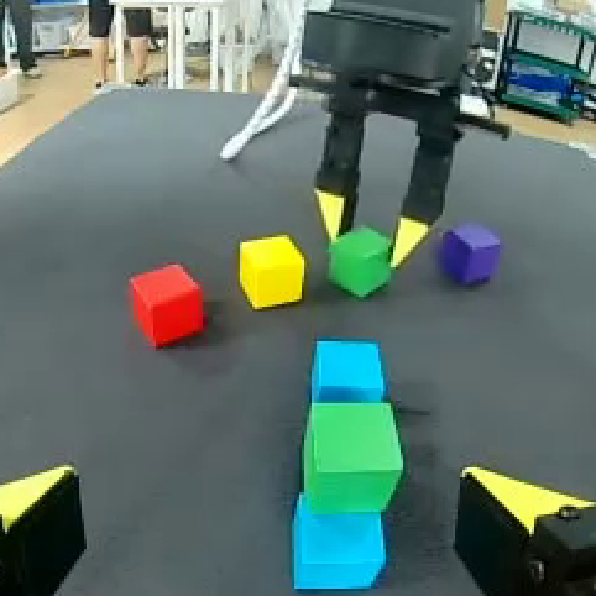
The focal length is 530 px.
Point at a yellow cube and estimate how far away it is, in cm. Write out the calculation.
Position in the image: (268, 260)
Edges: (272, 238), (272, 305)
Size in the image = 305 − 238 = 67 px
Real size ≈ 4.0 cm
Distance from the camera = focal length × real size ÷ size in the image = 530 × 4.0 ÷ 67 = 31.6 cm
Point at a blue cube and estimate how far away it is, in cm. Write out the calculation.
Position in the image: (347, 374)
Edges: (312, 372), (384, 372)
Size in the image = 384 − 312 = 72 px
Real size ≈ 3.3 cm
Distance from the camera = focal length × real size ÷ size in the image = 530 × 3.3 ÷ 72 = 24.3 cm
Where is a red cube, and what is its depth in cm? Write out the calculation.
Position in the image: (169, 310)
Edges: (157, 269), (179, 337)
Size in the image = √((179 − 157)² + (337 − 269)²) = 71 px
Real size ≈ 4.0 cm
Distance from the camera = focal length × real size ÷ size in the image = 530 × 4.0 ÷ 71 = 29.9 cm
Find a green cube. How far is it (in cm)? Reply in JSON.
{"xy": [352, 436], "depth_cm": 17.3}
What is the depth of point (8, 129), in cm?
257.0
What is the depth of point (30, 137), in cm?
248.5
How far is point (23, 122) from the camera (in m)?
2.653
